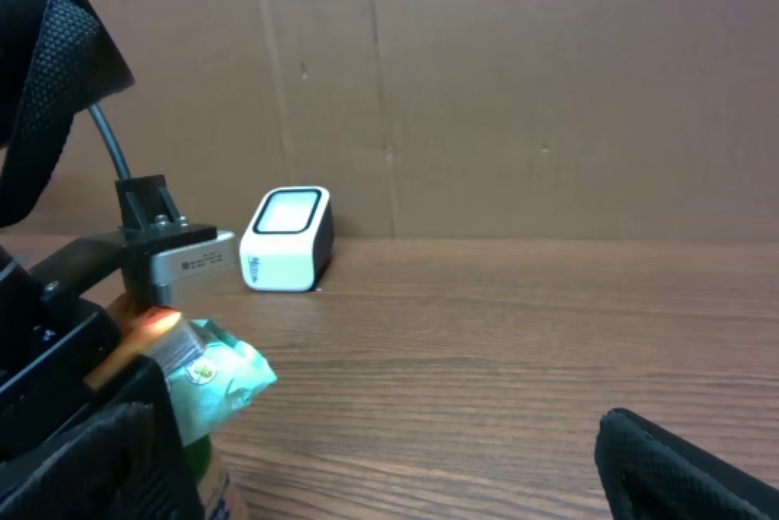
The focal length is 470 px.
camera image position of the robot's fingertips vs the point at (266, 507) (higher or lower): higher
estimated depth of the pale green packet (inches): 7.4
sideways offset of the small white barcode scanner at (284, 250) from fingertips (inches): left 4.0
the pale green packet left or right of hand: left
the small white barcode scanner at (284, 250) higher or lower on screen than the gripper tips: higher
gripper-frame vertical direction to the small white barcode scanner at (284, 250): down
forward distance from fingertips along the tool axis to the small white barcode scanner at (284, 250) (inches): 15.8
